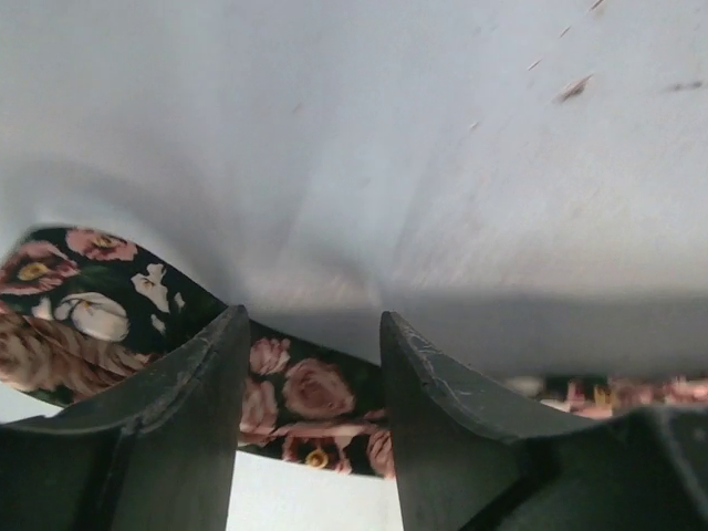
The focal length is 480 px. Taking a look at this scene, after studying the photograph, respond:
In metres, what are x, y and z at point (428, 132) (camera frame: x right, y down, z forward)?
(0.021, -0.037, 0.135)

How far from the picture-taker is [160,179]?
0.14 metres

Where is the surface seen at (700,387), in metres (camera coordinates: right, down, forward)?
(0.119, 0.042, 0.173)

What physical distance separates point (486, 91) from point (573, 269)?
6.6cm

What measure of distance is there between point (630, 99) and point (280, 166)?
0.10 metres

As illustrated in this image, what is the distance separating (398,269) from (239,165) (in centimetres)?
5.9

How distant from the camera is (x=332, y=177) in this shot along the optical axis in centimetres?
13.9

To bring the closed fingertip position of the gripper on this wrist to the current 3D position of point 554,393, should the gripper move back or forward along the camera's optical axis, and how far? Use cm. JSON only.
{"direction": "forward", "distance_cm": 3.0}

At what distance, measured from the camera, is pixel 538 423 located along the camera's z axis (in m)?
0.07

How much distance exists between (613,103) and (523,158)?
2.7 cm

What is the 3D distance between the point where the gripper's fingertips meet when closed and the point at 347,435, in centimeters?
3.7

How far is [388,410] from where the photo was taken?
0.13 metres

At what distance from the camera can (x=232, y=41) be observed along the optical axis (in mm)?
120

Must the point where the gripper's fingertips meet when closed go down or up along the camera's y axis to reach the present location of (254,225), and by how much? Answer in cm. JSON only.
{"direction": "up", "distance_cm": 3.0}

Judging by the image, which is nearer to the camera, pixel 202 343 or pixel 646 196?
pixel 202 343

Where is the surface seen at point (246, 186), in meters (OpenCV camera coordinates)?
(-0.032, -0.023, 0.138)

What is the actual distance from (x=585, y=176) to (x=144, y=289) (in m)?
0.13

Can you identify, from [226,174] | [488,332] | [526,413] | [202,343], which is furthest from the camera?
[488,332]

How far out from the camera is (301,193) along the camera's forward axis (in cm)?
14.0

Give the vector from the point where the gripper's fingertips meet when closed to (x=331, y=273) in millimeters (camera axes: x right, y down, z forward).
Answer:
(7, -15, 5)

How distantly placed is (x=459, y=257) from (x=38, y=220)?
0.431ft

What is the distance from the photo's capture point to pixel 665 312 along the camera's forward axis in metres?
0.17

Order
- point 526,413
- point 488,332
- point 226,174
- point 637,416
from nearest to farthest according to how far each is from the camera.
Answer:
point 637,416 < point 526,413 < point 226,174 < point 488,332

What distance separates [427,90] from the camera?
130 mm

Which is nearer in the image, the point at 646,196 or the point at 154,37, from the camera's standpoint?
the point at 154,37

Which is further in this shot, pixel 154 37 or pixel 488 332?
pixel 488 332

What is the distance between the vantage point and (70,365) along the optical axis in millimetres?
121
